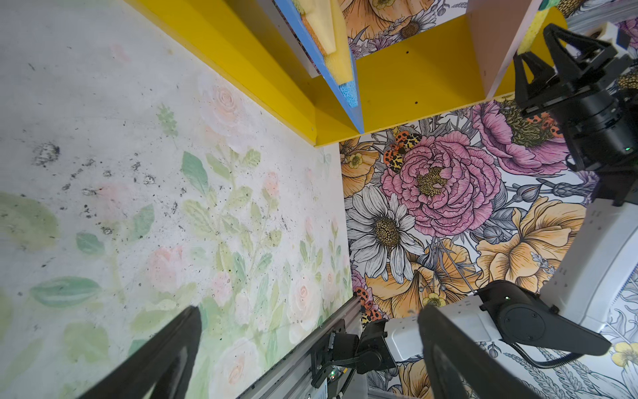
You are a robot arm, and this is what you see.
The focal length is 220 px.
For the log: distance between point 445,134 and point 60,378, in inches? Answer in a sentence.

A string stretched from point 445,134 to point 60,378 would measure 37.5 in.

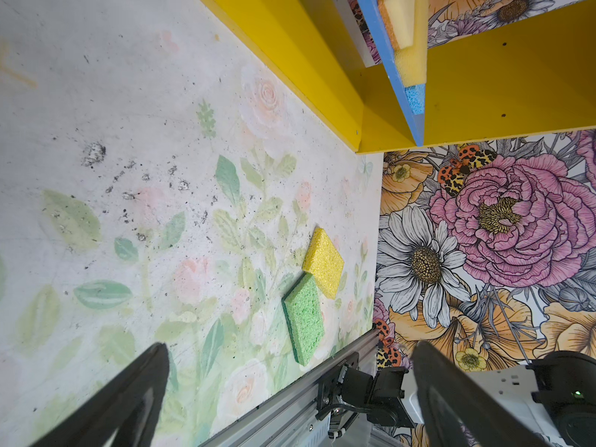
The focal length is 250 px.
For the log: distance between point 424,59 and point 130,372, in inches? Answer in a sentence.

A string stretched from point 424,59 to point 130,372 would measure 15.8 in.

